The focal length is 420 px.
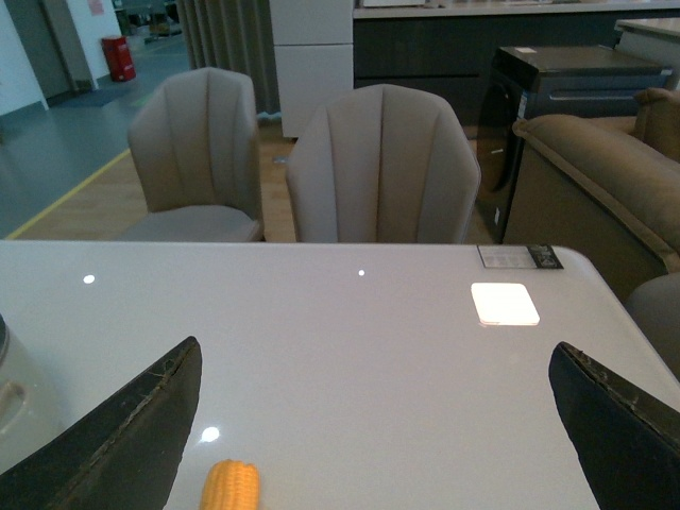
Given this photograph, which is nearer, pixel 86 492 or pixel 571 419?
pixel 86 492

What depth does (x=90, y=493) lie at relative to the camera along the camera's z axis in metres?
0.062

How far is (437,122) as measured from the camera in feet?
3.337

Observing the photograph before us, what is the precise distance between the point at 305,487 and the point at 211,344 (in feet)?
0.852

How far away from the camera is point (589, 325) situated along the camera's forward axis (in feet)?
2.059

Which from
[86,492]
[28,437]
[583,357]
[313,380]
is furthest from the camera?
[313,380]

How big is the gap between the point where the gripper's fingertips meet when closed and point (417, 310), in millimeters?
572

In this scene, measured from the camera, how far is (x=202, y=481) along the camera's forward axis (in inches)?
16.34

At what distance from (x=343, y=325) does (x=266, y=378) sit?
0.473ft

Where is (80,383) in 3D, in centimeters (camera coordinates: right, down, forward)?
(-33.3, 15.7, 53.7)

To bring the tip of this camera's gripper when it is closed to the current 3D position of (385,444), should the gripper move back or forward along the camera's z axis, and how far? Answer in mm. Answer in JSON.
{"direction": "forward", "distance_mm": 365}

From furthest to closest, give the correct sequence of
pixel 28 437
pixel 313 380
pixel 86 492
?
1. pixel 313 380
2. pixel 28 437
3. pixel 86 492

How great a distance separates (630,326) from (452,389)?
0.313m

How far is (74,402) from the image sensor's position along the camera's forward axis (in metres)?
0.507

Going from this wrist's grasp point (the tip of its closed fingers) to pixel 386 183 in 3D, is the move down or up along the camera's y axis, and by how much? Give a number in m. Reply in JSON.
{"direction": "up", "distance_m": 0.221}

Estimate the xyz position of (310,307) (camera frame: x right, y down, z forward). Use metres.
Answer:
(-0.047, 0.075, 0.672)

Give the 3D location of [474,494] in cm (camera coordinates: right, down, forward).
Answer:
(13.4, 23.5, 42.0)

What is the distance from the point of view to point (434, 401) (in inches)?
20.32

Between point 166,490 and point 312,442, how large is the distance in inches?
16.15

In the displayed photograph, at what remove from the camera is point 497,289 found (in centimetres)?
70.0

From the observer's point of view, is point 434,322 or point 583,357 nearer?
point 583,357

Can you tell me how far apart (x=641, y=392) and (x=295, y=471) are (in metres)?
0.413

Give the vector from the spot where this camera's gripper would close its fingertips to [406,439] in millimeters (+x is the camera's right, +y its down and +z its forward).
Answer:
(66, 179, 372)

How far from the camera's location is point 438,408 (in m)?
0.507

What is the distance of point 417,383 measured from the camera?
0.541m

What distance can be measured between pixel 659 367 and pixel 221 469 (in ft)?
1.839

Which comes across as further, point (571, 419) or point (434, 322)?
point (434, 322)
